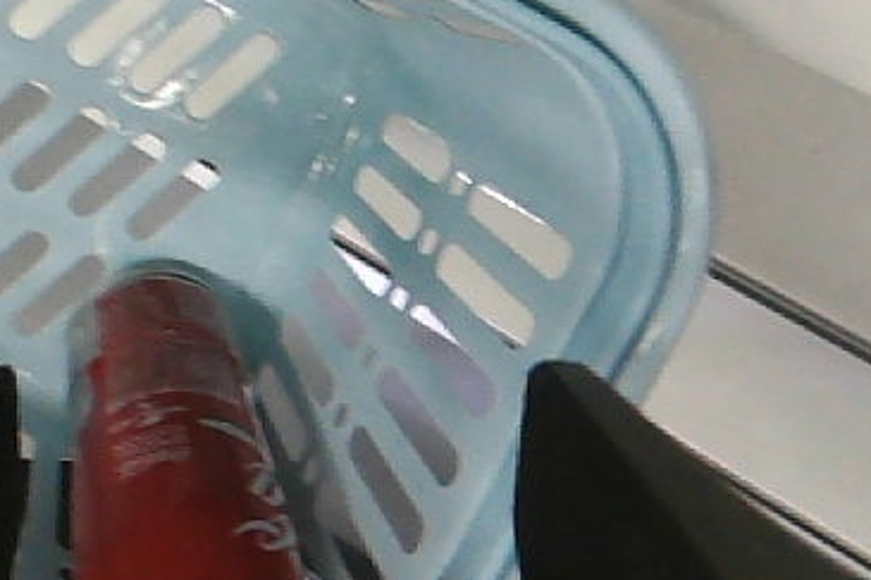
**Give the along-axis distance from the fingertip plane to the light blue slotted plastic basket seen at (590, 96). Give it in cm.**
9.1 cm

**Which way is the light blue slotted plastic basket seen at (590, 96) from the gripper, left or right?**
right

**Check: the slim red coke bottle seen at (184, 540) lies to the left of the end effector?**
yes

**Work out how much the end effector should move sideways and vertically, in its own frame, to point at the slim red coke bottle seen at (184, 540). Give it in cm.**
1.7 cm to the left, 10.0 cm down

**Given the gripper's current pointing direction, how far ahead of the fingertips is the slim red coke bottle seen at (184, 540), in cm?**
10.9 cm

